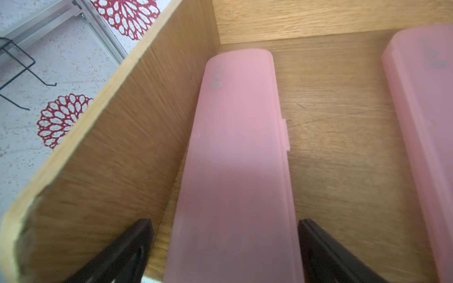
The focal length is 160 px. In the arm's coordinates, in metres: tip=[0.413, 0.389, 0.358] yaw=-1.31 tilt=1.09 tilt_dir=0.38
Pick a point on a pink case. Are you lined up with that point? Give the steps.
Pink case: pixel (235, 147)
Spot straight below the gripper: (229, 232)
Gap right in the image: about 0.009 m
Gap up in the image: about 0.048 m
Image right, in the arm's axes = (cos(yaw), sin(yaw)) = (cos(-1.31), sin(-1.31)) = (0.258, -0.966)
Image up, in the arm's axes = (-sin(yaw), cos(yaw)) = (0.966, 0.258)
Move = gap right * image right + gap up * image up = 0.009 * (0.258, -0.966) + 0.048 * (0.966, 0.258) = (0.049, 0.004) m
Target = tip + move = (0.413, 0.389) + (0.049, 0.004) = (0.462, 0.393) m
Length of the move = sqrt(0.049^2 + 0.004^2) = 0.049 m
Lined up (within 0.02 m)? 0.049 >= 0.02, so no
